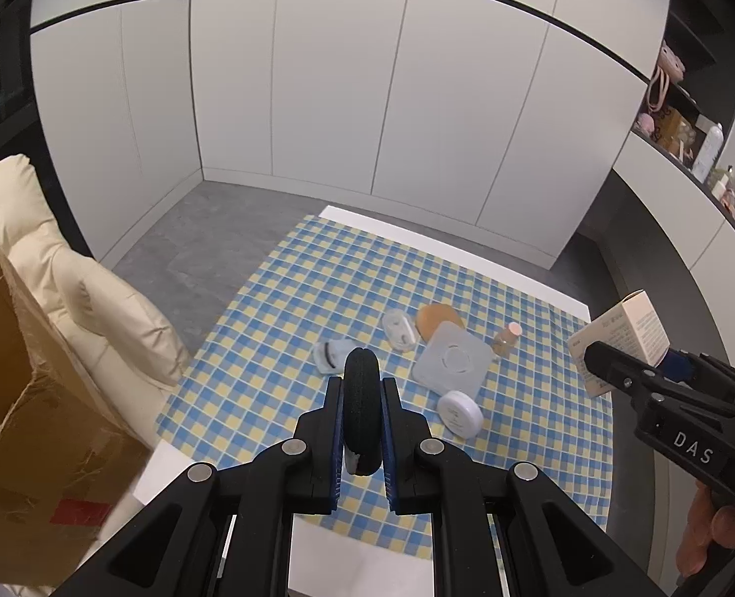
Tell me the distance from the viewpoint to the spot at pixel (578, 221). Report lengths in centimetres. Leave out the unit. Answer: 107.0
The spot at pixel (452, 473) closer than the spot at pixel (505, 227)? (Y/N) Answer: Y
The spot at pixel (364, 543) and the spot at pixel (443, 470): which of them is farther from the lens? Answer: spot at pixel (364, 543)
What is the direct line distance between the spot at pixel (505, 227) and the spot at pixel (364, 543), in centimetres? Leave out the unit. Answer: 128.4
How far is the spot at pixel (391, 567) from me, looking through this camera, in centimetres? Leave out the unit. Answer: 21.2
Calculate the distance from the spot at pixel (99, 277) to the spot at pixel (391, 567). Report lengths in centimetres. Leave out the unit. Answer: 47.5
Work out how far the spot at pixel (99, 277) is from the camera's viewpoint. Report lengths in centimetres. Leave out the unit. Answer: 28.2
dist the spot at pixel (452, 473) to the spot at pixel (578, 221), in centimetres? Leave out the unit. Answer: 139.5
